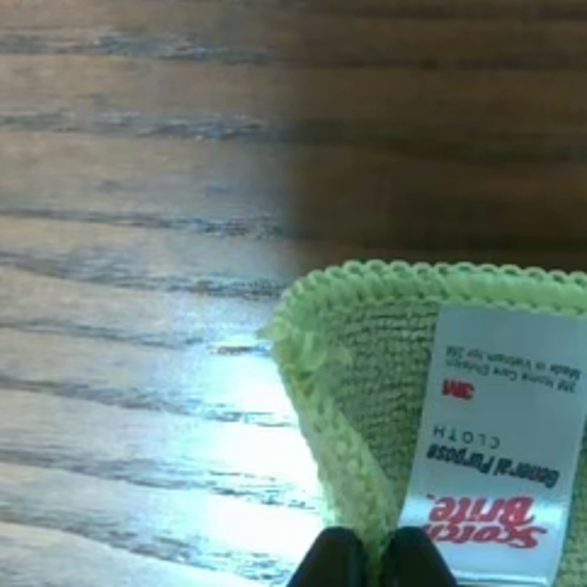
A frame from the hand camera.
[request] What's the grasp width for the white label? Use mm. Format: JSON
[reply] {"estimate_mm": 22}
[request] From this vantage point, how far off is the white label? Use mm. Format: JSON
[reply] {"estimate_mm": 106}
